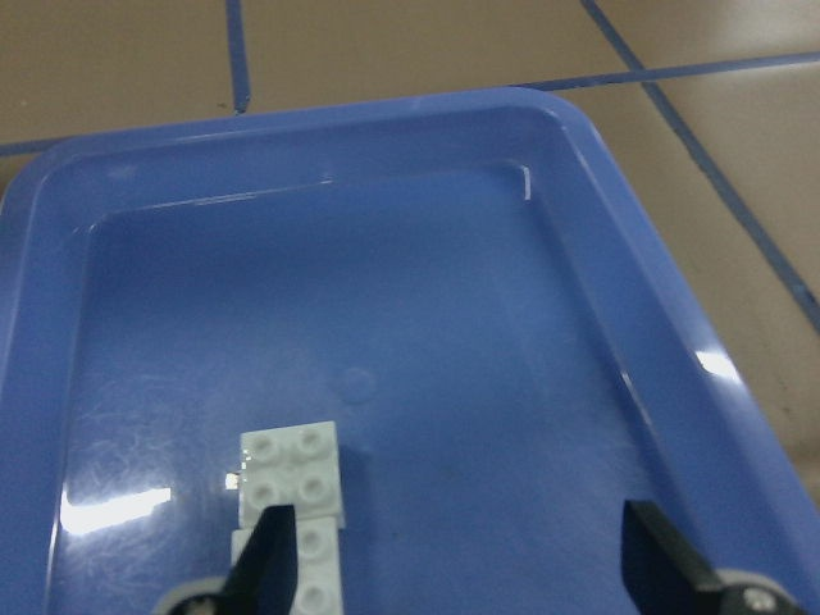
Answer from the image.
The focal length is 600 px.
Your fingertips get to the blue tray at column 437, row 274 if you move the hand 1 mm to the left, 60 mm up and 121 mm forward.
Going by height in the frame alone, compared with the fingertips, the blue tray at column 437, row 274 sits higher.
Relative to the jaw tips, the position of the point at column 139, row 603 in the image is lower.
